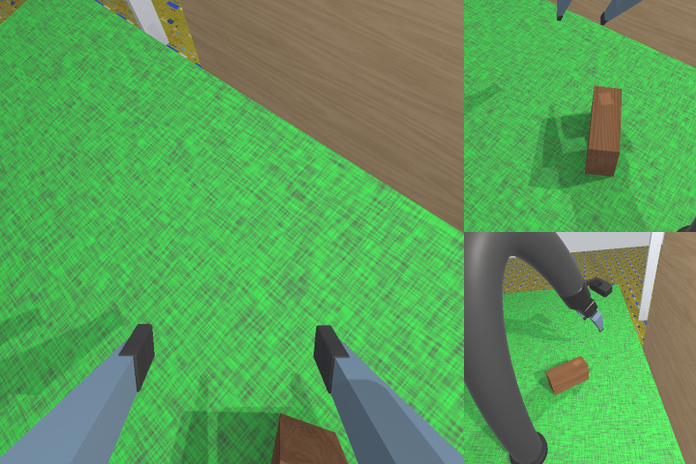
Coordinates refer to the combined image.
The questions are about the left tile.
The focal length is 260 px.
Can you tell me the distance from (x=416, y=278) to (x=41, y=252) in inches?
15.97

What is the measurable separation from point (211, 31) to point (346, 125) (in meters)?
0.43

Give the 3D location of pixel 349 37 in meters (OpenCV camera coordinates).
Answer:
(0.193, -0.317, 0.420)

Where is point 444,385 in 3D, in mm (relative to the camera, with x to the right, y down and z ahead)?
(174, 125, 210)

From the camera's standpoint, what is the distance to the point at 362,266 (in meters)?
0.24

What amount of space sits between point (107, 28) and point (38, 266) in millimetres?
369

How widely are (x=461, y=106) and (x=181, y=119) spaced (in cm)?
41.1

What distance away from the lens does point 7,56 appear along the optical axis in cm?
42.6

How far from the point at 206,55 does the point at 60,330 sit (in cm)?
80.5

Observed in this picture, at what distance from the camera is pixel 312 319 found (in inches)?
9.48

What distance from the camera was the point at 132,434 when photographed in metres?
0.24

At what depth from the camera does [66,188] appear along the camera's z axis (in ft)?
1.09

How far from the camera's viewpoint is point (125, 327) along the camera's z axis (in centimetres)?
27.1

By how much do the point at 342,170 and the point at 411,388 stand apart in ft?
0.68

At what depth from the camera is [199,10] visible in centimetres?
63.6

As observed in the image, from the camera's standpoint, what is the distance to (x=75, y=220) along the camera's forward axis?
0.32 meters

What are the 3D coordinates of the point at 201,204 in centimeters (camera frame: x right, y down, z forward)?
(-3.4, -3.2, 29.3)

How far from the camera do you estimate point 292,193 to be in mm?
277
